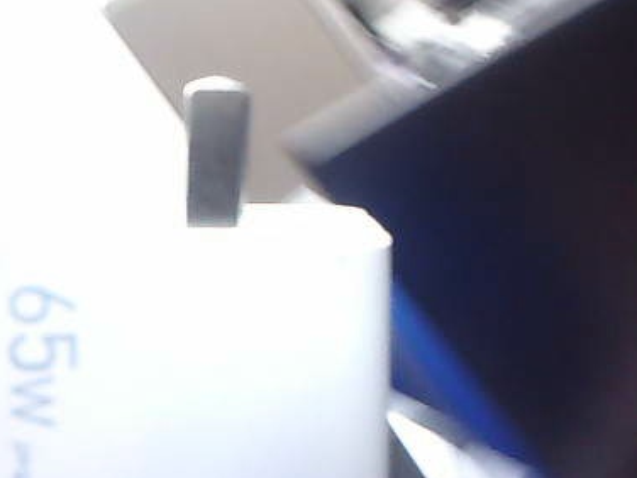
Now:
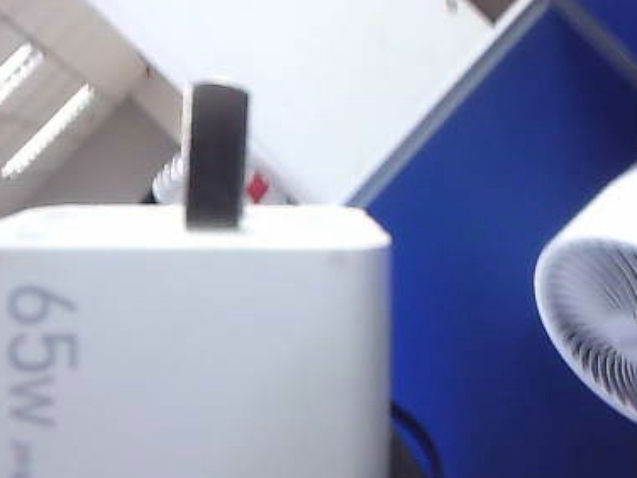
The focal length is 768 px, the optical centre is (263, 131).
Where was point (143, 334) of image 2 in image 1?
moved
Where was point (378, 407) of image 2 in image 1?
moved
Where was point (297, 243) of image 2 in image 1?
moved
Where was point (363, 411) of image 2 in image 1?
moved
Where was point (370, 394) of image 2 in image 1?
moved
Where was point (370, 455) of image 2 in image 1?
moved
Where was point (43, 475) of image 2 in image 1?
moved
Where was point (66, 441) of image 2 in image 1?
moved
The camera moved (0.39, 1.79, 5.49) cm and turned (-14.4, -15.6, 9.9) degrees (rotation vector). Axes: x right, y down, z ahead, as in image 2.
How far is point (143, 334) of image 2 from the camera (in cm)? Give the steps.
In image 1: it moved, so can't triangulate
Estimated depth ≈ 7.7 cm
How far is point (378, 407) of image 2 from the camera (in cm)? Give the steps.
In image 1: it moved, so can't triangulate
Estimated depth ≈ 8.1 cm
